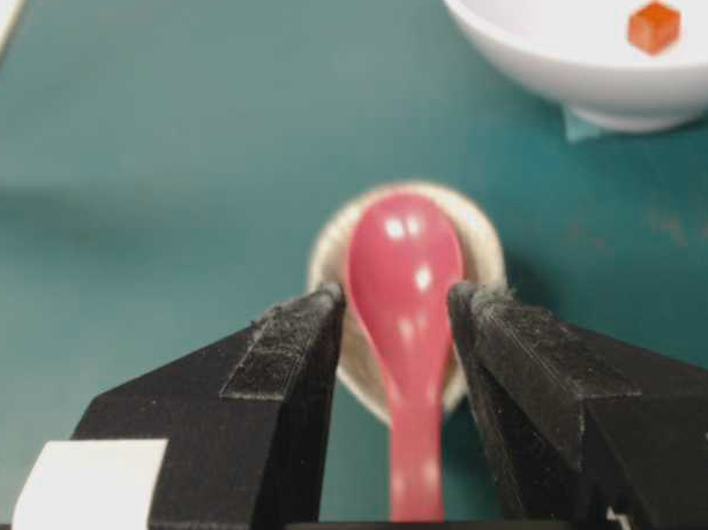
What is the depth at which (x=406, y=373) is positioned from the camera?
211 millimetres

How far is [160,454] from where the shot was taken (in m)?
0.080

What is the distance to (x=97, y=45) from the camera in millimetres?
411

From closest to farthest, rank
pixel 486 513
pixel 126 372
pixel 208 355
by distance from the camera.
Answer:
pixel 208 355, pixel 486 513, pixel 126 372

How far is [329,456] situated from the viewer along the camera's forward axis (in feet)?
0.765

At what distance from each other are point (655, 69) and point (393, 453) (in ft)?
0.428

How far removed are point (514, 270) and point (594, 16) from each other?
0.126m

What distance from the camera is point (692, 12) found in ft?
1.005

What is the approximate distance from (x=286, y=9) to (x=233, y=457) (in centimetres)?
34.7

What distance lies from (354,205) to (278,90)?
11.9 centimetres

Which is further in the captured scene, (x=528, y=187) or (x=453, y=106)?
(x=453, y=106)

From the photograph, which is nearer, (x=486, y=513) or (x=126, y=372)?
(x=486, y=513)

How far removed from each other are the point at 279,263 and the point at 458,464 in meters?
0.106

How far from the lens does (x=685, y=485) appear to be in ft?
0.244

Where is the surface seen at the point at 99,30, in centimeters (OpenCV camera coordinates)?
(-14.2, -13.1, 42.0)

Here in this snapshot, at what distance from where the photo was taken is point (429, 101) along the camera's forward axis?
12.66 inches

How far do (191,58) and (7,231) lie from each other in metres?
0.125

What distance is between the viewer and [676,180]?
0.875ft

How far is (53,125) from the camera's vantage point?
0.375 m

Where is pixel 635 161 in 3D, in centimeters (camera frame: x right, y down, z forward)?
(10.4, -3.8, 27.6)

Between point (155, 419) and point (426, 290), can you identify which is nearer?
point (155, 419)

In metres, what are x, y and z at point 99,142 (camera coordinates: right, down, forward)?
(-0.121, -0.058, 0.357)

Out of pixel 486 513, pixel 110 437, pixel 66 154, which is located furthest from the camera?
pixel 66 154
